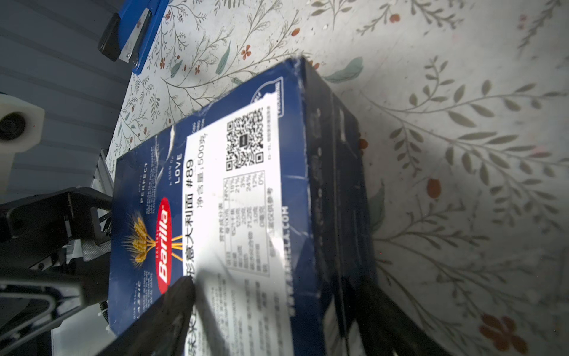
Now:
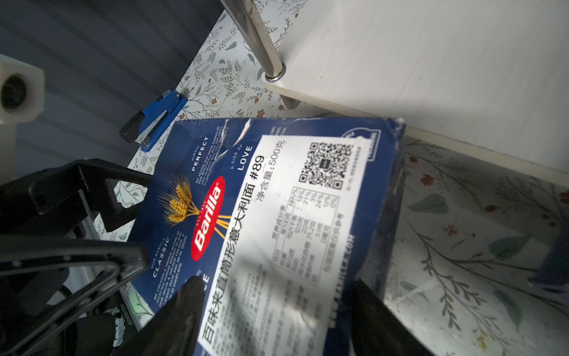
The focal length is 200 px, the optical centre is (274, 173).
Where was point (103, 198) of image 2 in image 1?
moved
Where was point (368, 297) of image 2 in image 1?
on the gripper
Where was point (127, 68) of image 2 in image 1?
out of view
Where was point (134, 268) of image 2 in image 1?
moved
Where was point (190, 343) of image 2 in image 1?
on the gripper
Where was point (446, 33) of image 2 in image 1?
out of view
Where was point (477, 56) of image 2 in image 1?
out of view
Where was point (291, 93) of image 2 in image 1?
out of view
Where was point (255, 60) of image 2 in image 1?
out of view
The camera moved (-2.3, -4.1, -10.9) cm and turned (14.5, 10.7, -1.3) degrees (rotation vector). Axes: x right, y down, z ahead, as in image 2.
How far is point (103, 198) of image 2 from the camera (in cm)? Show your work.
Match in image 1: it moved, so can't triangulate
Depth by eye ≈ 18.6 cm
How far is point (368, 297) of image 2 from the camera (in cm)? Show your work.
Match in image 1: it moves with the camera, so can't triangulate
Depth by eye ≈ 7.7 cm
